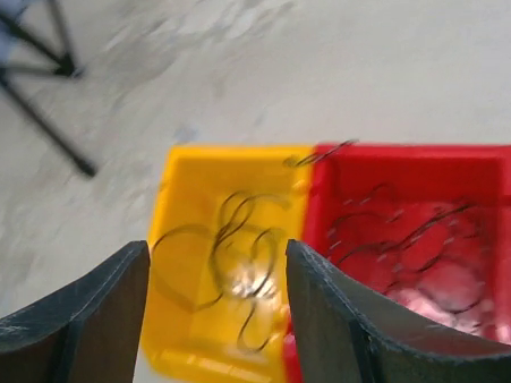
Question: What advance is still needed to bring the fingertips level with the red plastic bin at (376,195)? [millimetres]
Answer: Roughly 131 mm

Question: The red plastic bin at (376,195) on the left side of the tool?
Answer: No

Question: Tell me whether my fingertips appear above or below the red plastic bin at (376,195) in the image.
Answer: Below

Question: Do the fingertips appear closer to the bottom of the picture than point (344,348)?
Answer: No

